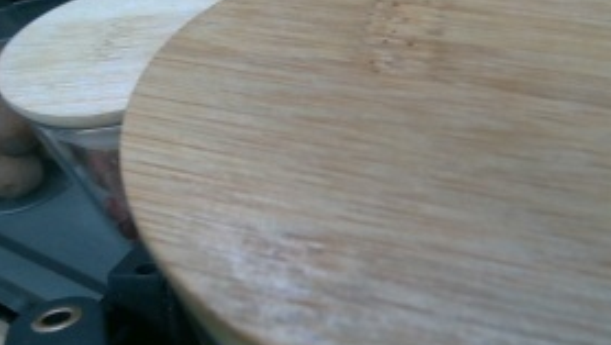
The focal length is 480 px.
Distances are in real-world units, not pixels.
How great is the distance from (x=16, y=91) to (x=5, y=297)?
108mm

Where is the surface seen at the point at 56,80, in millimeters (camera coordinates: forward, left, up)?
(133, 65, 24)

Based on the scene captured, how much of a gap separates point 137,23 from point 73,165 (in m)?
0.046

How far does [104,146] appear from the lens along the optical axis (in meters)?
0.130

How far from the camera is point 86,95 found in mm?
127

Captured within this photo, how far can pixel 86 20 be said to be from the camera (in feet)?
0.504

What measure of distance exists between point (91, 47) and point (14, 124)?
0.083 m

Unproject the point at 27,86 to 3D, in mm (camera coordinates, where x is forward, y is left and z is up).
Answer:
(132, 72, 22)

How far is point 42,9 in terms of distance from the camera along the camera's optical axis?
0.323 m

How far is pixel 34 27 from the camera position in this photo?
15.4 cm

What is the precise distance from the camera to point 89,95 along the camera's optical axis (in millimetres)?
127

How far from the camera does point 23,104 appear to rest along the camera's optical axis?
127mm

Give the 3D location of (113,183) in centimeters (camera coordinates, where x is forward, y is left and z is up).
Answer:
(14.3, 5.5, -0.3)

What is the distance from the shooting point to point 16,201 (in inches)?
8.74

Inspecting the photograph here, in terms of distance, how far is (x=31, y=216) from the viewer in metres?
0.221
